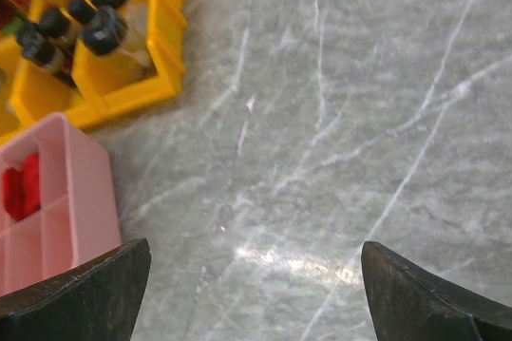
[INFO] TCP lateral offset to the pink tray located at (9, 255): 302 mm left
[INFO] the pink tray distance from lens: 439 mm
